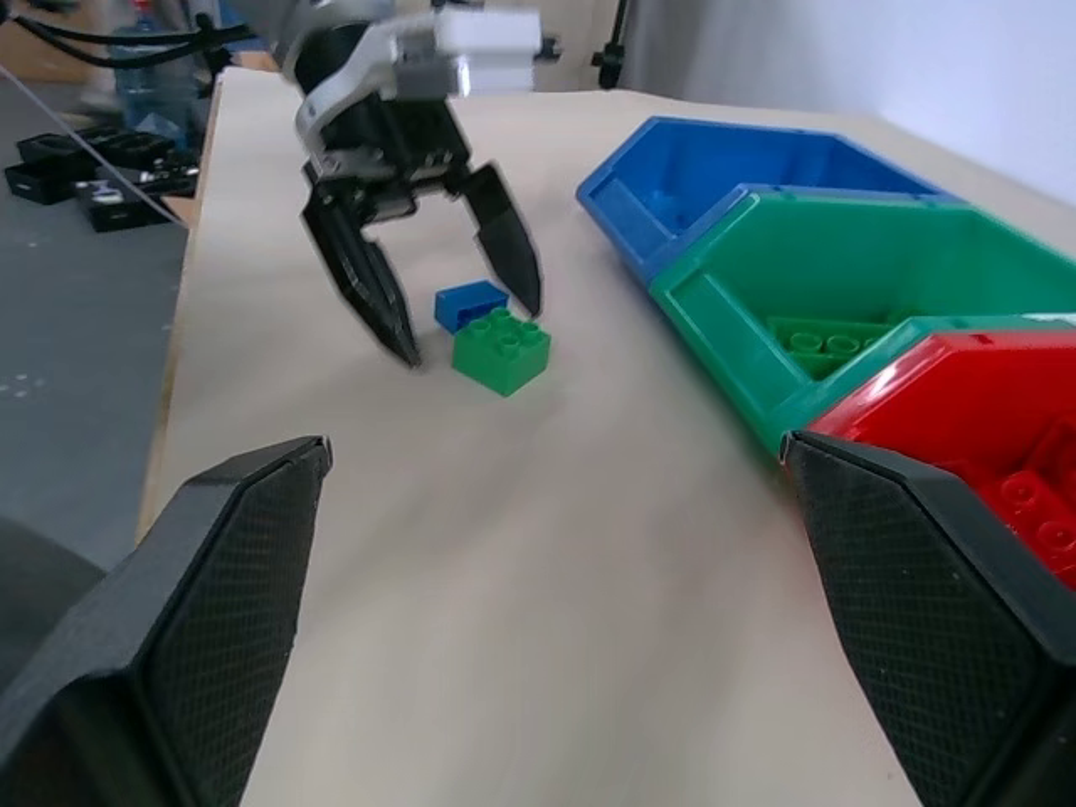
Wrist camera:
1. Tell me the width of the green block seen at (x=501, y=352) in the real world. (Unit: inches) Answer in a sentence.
The width of the green block seen at (x=501, y=352) is 1.6 inches.
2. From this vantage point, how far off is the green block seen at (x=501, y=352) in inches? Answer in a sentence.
From where the picture was taken, the green block seen at (x=501, y=352) is about 11.0 inches away.
